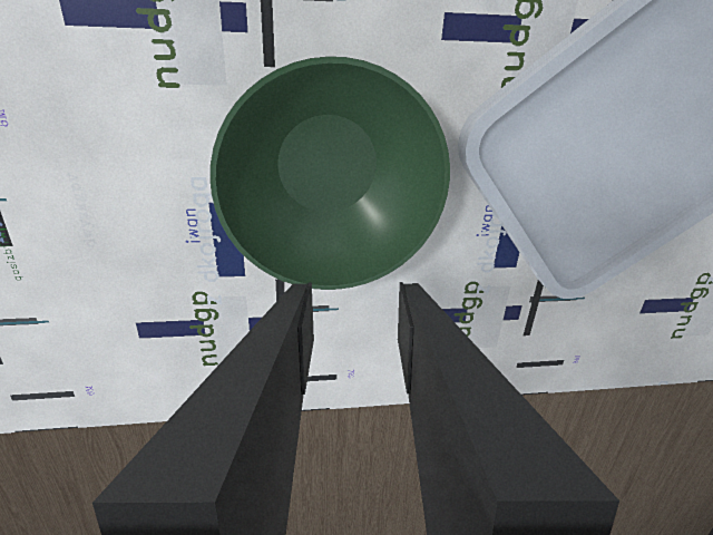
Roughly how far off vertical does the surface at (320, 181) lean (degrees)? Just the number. 90
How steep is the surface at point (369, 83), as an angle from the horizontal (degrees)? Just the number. 57
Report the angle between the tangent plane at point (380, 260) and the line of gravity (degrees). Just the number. 25
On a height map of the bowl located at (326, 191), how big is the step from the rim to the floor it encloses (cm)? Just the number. 3.2
